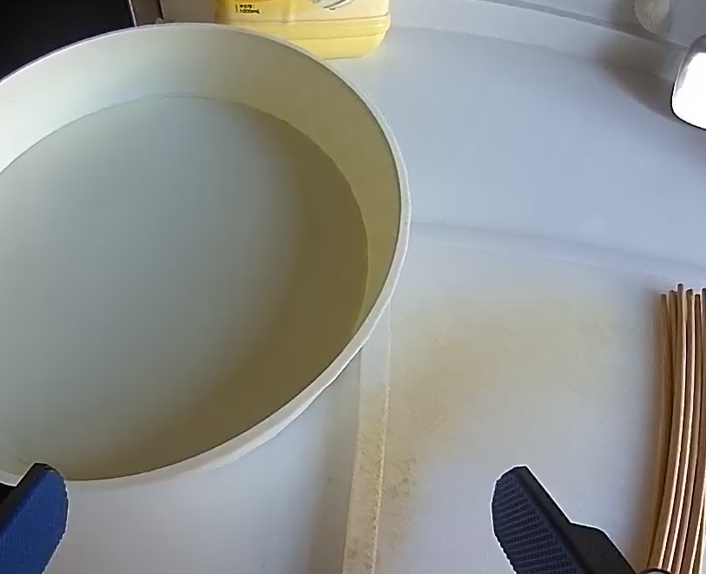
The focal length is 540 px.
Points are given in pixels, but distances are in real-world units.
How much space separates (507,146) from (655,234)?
12.9 cm

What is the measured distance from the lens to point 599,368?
0.280 m

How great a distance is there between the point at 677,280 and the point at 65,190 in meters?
0.408

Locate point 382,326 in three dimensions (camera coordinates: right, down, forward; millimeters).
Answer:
(16, 21, 281)

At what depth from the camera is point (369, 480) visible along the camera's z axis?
0.239 metres

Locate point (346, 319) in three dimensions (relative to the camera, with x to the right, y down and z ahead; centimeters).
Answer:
(-0.3, 1.6, 26.9)

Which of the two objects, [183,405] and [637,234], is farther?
[637,234]

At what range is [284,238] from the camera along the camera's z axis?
29.0cm

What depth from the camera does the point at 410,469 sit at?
0.243 meters

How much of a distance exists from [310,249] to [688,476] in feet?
0.818

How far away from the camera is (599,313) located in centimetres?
29.9

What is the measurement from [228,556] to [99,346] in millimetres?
123

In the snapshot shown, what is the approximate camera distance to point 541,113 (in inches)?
15.87

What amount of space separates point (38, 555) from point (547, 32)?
21.11 inches

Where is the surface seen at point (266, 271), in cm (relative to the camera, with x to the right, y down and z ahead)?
(-4.6, -0.8, 27.8)

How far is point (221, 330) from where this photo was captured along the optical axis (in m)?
0.258

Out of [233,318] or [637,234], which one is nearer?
[233,318]

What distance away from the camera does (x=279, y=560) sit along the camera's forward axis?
0.222 m

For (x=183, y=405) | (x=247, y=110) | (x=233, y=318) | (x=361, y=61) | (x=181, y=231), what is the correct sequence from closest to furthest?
(x=183, y=405) < (x=233, y=318) < (x=181, y=231) < (x=247, y=110) < (x=361, y=61)

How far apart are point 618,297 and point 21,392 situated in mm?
347

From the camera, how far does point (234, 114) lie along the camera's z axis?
0.335m

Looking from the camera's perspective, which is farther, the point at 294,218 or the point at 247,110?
the point at 247,110

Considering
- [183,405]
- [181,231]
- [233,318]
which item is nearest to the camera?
[183,405]
